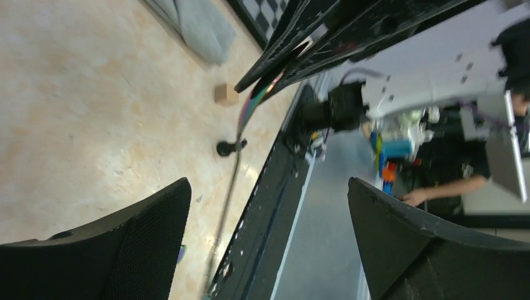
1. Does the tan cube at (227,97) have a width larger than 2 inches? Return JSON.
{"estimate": false}
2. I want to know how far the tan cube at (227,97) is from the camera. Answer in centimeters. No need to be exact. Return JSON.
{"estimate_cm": 38}
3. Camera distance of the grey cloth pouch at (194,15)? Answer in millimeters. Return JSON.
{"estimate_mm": 351}
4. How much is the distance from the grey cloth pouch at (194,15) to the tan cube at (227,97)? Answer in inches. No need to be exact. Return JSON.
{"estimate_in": 4}
